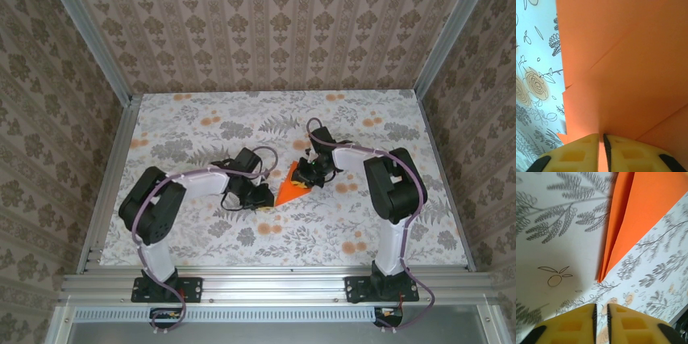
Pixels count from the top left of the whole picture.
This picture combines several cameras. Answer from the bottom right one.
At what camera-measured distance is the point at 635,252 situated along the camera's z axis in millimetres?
124

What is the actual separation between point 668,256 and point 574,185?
0.447 feet

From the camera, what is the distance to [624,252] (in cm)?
11.3

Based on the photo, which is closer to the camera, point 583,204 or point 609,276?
point 583,204

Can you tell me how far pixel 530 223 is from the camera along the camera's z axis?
65mm

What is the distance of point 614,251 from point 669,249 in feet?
0.289

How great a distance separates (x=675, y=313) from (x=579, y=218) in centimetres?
29.1

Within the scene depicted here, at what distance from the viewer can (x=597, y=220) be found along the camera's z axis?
0.087 meters

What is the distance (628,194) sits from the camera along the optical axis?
0.093 meters

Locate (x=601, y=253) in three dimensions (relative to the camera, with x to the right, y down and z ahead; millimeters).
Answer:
(0, -3, 99)

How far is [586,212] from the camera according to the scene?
0.080 metres

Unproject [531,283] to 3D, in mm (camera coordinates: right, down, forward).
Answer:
(-39, 14, 76)

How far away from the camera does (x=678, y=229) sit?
156 mm

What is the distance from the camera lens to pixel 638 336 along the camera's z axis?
2.26 inches

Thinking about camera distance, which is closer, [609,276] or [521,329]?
[521,329]

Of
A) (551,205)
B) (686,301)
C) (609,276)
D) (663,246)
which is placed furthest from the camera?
(686,301)
